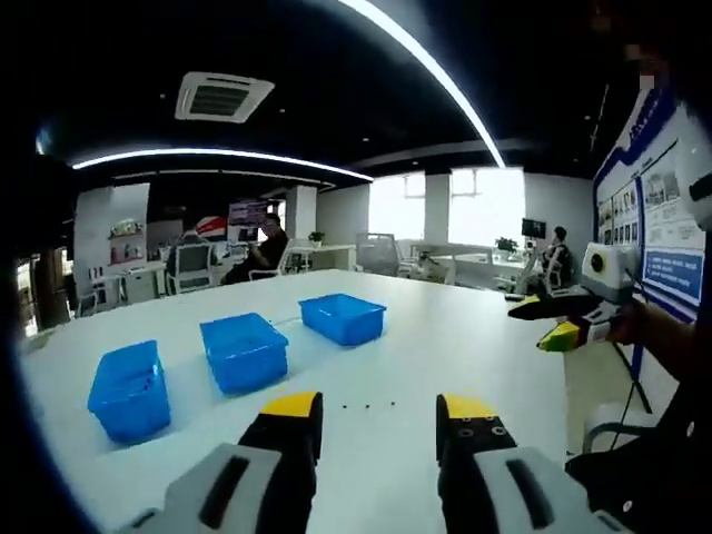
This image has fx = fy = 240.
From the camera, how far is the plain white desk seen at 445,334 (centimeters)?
47.0 centimeters, roughly.

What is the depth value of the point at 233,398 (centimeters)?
Depth: 24.2 centimeters.

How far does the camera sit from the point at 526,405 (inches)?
9.0 inches or so.

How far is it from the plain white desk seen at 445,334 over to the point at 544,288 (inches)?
~81.6 inches

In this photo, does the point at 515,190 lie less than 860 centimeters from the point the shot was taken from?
Yep.

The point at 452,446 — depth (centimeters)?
7.0 centimeters from the camera.

